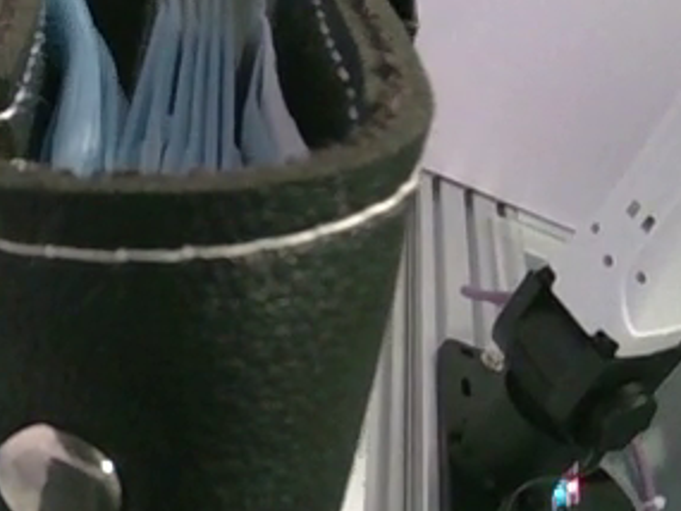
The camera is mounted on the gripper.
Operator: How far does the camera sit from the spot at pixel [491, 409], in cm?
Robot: 64.0
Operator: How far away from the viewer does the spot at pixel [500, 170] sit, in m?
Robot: 0.903
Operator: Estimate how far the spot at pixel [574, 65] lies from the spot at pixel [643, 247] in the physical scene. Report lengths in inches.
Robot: 14.0
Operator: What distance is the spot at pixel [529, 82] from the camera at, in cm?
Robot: 85.3
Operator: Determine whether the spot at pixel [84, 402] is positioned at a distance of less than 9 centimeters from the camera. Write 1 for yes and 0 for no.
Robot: 1
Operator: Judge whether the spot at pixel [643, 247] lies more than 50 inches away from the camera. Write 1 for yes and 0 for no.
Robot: 0
